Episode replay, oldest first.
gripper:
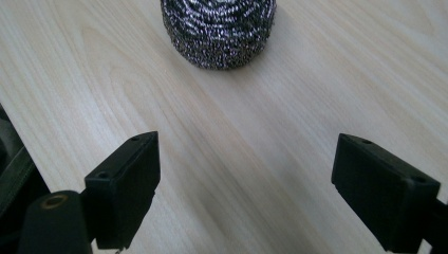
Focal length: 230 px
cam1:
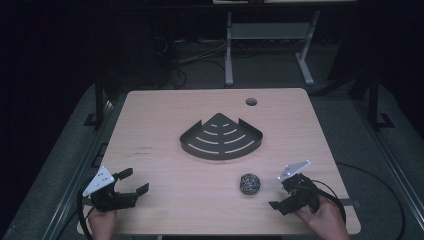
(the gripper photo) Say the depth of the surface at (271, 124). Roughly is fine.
13 cm
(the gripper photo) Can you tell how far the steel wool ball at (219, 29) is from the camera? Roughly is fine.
11 cm
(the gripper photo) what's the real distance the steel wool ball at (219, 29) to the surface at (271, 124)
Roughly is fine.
6 cm
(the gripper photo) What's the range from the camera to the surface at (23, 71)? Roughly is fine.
15 cm
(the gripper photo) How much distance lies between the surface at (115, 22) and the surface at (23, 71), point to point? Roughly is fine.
7 cm
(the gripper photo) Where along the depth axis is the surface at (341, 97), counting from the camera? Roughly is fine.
13 cm
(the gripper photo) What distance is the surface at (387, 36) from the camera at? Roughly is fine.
14 cm
